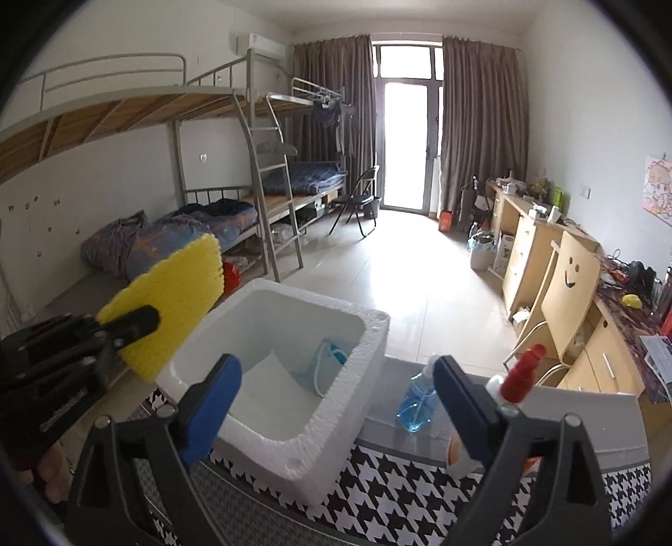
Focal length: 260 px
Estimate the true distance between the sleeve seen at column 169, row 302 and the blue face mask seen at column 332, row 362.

16.8 centimeters

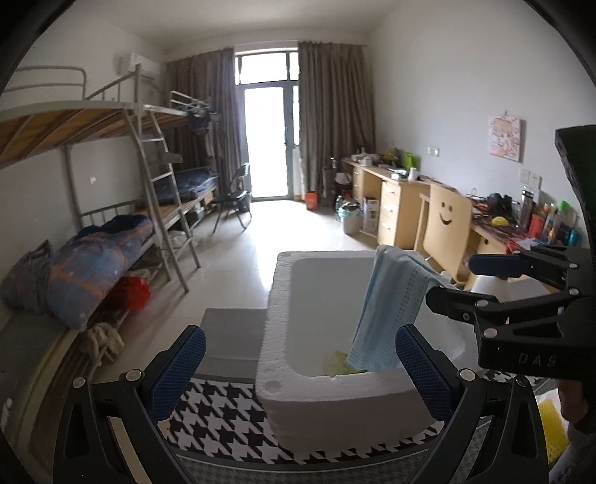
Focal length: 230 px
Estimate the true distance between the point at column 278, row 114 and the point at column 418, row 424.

363.8 centimeters

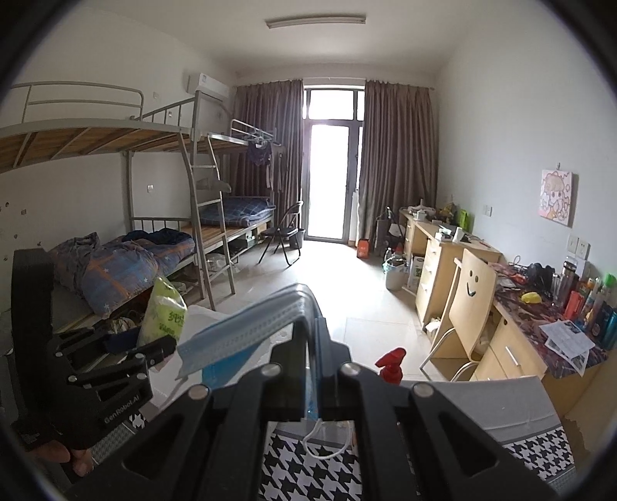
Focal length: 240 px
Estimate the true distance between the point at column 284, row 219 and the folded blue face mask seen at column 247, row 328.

287.4 centimeters

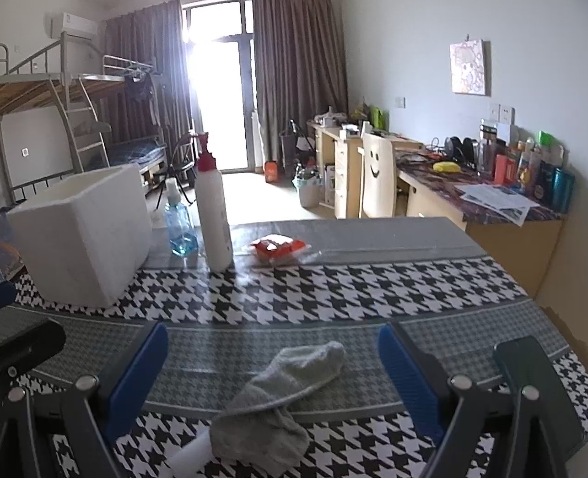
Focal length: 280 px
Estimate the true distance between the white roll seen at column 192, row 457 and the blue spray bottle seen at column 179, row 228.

33.0 centimeters

